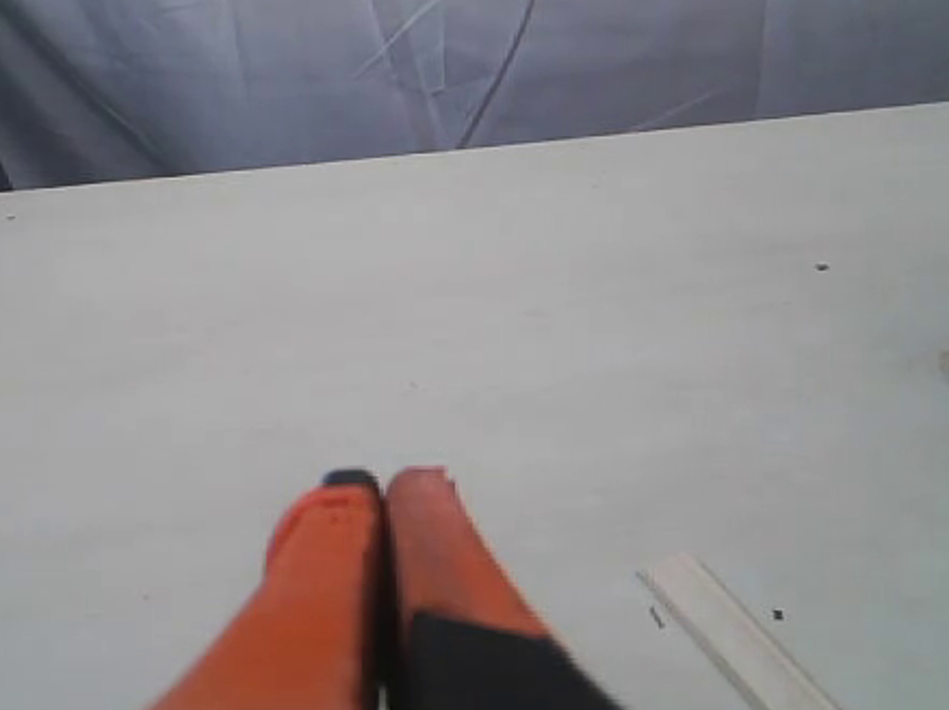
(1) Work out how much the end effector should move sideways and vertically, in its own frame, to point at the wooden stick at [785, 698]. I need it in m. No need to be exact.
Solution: Go 0.12 m right and 0.16 m down.
